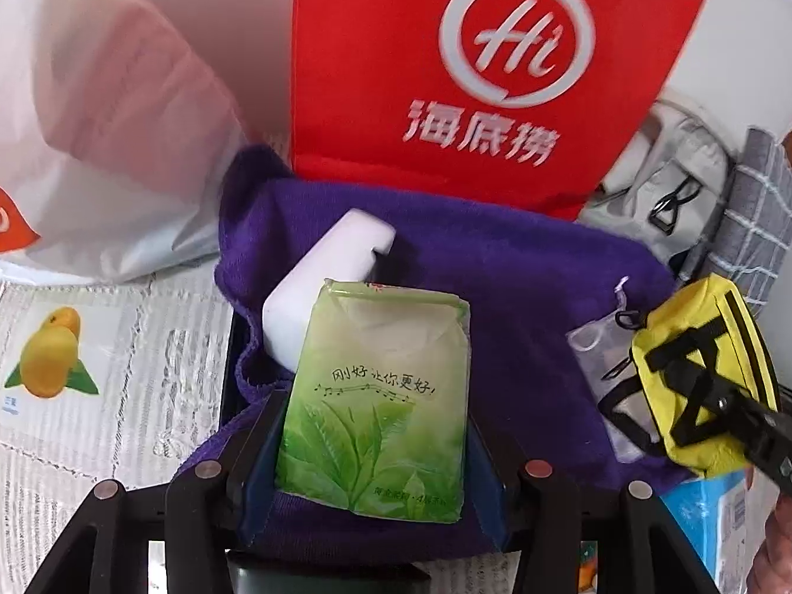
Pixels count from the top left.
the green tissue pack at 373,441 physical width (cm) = 5.1
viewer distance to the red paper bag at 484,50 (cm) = 14.2
